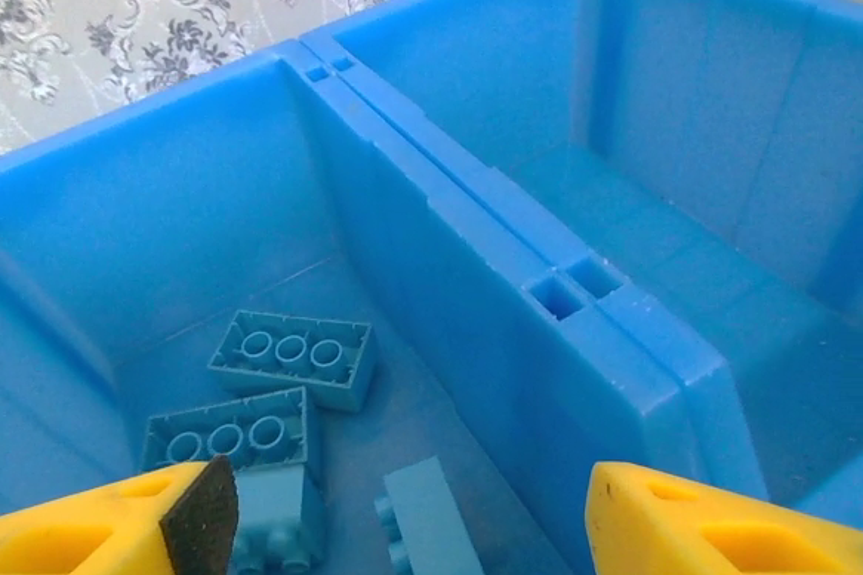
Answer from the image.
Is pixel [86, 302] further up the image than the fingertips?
Yep.
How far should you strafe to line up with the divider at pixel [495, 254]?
2.1 cm to the right.
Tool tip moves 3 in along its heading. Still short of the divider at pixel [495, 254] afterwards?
Nope.
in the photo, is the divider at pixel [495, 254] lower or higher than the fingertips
Higher.
